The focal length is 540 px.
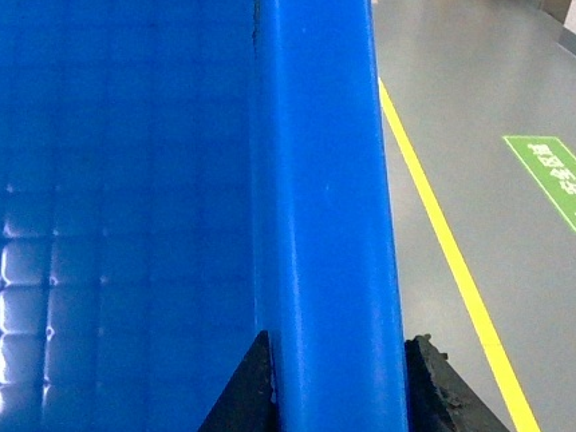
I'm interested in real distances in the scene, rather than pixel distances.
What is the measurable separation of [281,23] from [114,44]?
0.197 m

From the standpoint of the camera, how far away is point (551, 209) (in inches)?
81.50

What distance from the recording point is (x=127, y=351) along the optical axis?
0.220 metres

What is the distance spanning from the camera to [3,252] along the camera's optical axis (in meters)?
0.232

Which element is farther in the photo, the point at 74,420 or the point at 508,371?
the point at 508,371

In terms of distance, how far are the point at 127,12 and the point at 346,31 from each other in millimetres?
207

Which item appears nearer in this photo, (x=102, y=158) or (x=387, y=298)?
(x=387, y=298)

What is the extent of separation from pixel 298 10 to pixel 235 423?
2.50 inches

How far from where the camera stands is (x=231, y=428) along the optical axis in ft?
0.227

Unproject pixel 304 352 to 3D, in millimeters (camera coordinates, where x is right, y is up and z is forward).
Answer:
(2, -19, 73)

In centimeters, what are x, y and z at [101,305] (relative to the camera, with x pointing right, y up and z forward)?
(-7.9, -3.8, 22.6)

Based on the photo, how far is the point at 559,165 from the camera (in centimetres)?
232.2

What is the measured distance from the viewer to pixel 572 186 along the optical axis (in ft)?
7.177

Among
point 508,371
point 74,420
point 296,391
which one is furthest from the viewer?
point 508,371

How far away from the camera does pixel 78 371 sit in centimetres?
21.7

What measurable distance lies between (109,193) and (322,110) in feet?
0.594

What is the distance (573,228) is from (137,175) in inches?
81.25

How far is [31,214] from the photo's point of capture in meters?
0.237

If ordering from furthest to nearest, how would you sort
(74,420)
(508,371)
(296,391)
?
(508,371), (74,420), (296,391)

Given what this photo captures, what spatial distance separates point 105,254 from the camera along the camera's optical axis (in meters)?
0.233

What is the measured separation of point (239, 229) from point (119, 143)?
0.069m

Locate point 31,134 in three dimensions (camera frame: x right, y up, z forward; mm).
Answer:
(-118, 38, 247)

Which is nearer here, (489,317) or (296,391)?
(296,391)
